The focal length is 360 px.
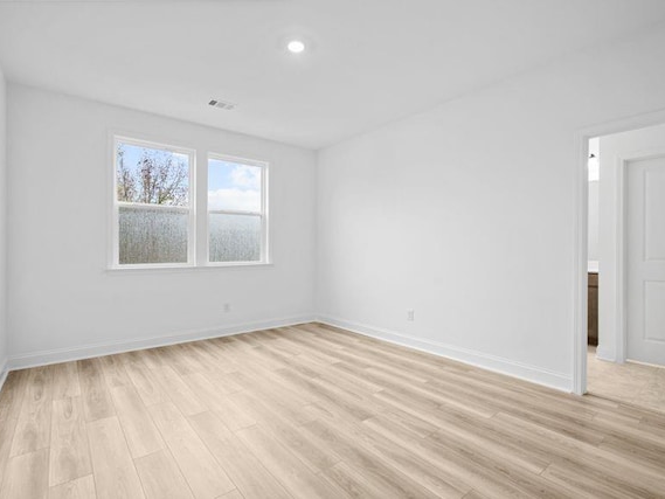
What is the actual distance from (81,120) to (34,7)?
1.52m

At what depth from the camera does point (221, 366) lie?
348 centimetres

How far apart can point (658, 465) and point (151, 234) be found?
4.67 metres

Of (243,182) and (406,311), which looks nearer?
(406,311)

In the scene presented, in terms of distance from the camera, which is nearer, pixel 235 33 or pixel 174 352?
pixel 235 33

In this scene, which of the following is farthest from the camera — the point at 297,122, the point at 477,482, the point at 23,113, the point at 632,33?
the point at 297,122

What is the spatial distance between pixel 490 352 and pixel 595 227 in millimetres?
3310

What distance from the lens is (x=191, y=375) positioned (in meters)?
3.23

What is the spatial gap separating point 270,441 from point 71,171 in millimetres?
3336

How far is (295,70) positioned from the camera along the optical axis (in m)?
3.13

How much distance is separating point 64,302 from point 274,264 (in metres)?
2.48

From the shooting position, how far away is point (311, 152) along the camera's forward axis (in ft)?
18.6

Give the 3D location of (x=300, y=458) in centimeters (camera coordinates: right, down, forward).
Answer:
(-17, 115, 197)

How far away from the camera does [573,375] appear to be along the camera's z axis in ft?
9.37

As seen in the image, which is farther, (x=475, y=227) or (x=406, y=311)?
(x=406, y=311)

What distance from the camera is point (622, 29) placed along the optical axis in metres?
2.53

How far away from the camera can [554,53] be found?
112 inches

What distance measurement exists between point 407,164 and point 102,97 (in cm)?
332

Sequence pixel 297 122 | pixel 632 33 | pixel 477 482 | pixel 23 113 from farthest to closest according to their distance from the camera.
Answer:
pixel 297 122, pixel 23 113, pixel 632 33, pixel 477 482

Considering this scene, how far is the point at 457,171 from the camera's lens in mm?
3715

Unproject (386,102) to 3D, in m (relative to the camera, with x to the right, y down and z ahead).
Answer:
(0.57, -1.56, 3.82)

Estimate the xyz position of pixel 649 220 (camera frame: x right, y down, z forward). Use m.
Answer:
(3.13, -0.29, 3.57)

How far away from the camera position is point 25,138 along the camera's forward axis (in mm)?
3395
